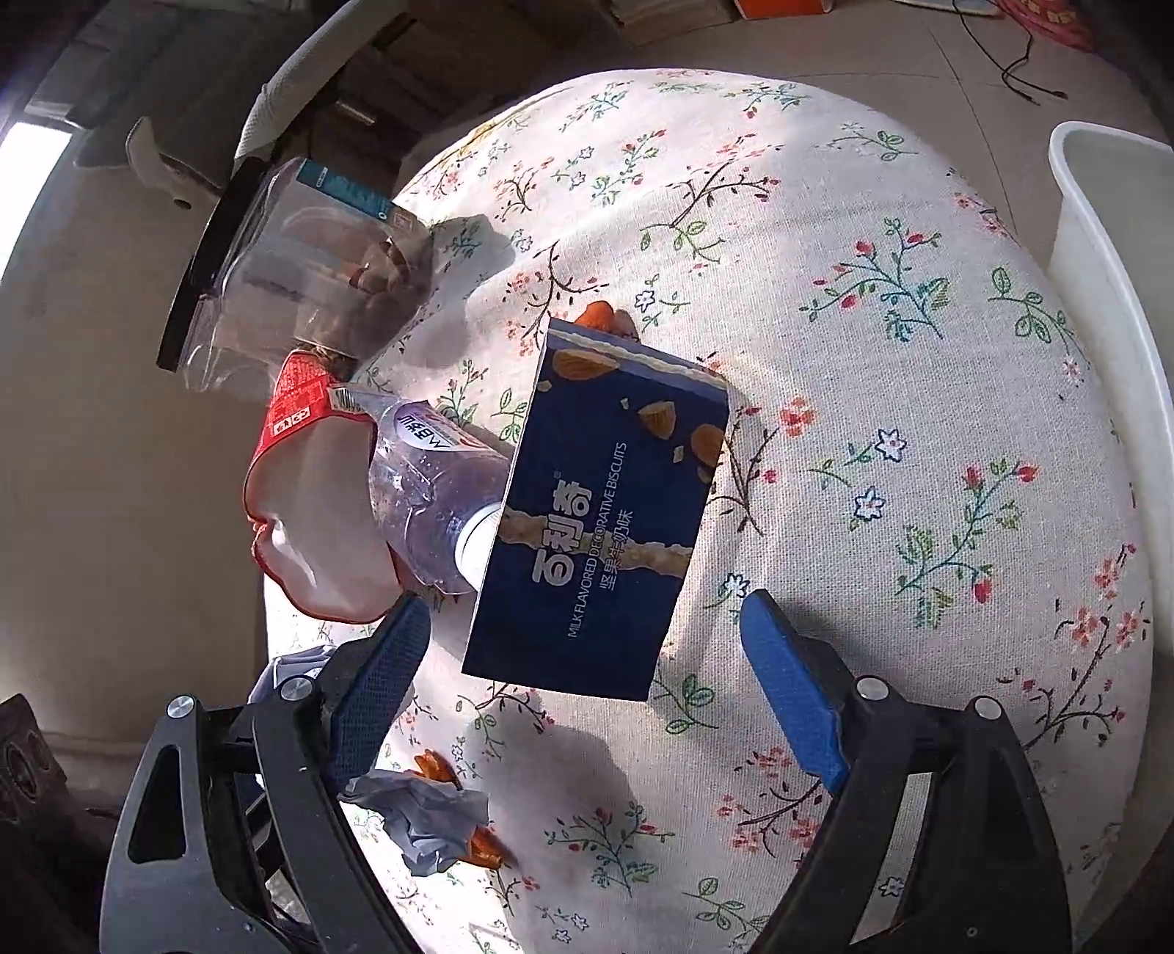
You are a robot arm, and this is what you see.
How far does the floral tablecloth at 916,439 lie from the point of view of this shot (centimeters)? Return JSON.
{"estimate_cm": 10.0}
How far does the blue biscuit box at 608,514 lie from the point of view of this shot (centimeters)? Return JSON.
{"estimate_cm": 11.8}
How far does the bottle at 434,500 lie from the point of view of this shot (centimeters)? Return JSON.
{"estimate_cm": 14.3}
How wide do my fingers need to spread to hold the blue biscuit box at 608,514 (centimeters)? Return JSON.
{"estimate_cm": 5.4}
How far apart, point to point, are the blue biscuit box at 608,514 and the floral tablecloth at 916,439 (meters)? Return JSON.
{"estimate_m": 0.089}
